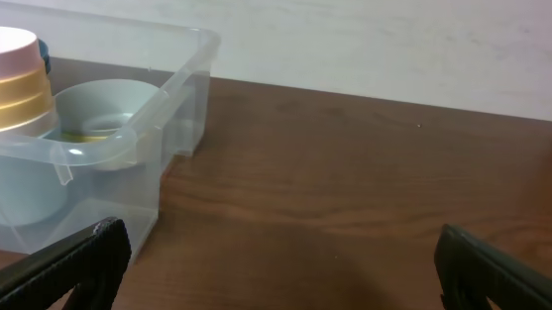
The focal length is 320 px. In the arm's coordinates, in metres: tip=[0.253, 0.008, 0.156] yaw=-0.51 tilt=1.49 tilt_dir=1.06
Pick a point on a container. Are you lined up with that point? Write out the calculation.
Container: at (46, 185)
Spot straight below the gripper: below the picture
Gap right in the picture ≈ -0.139 m
Gap up in the picture ≈ 0.086 m
Picture right, in the arm's axes = (cos(yaw), sin(yaw)) = (cos(-0.51), sin(-0.51)) = (0.873, -0.488)
Picture up, in the arm's axes = (-sin(yaw), cos(yaw)) = (0.488, 0.873)
Move = gap right × picture right + gap up × picture up = -0.139 × (0.873, -0.488) + 0.086 × (0.488, 0.873) = (-0.079, 0.143) m
New position = tip + move = (0.253, 0.008) + (-0.079, 0.143) = (0.174, 0.151) m
Length of the move = √((-0.079)² + 0.143²) = 0.163 m
Lined up (within 0.02 m)? 0.163 ≥ 0.02, so no
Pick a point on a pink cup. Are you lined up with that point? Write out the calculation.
Pink cup: at (15, 53)
Spot straight below the gripper: below the picture
Gap right in the picture ≈ -0.175 m
Gap up in the picture ≈ 0.141 m
Picture right, in the arm's axes = (cos(yaw), sin(yaw)) = (cos(-0.51), sin(-0.51)) = (0.873, -0.488)
Picture up, in the arm's axes = (-sin(yaw), cos(yaw)) = (0.488, 0.873)
Move = gap right × picture right + gap up × picture up = -0.175 × (0.873, -0.488) + 0.141 × (0.488, 0.873) = (-0.084, 0.208) m
New position = tip + move = (0.253, 0.008) + (-0.084, 0.208) = (0.169, 0.216) m
Length of the move = √((-0.084)² + 0.208²) = 0.224 m
Lined up (within 0.02 m)? 0.224 ≥ 0.02, so no
